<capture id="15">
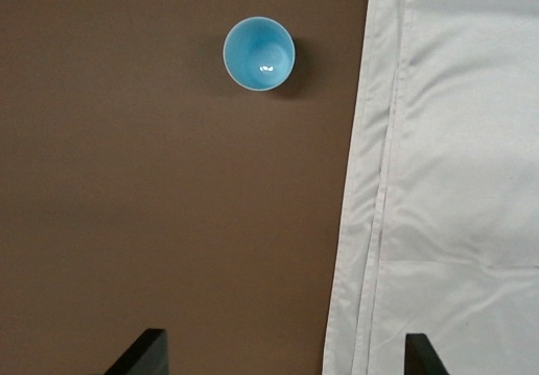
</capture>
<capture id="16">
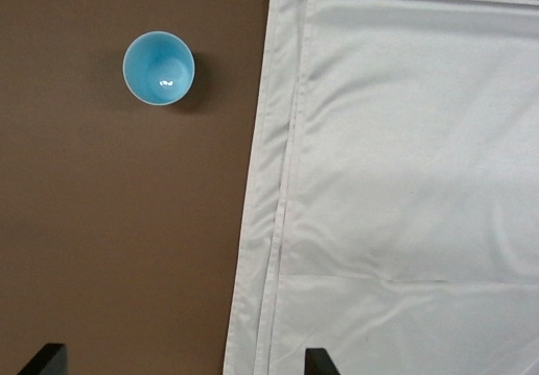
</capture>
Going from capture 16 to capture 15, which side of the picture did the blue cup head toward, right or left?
right
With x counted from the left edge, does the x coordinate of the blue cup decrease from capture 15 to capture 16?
yes
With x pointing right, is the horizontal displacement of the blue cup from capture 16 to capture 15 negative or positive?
positive
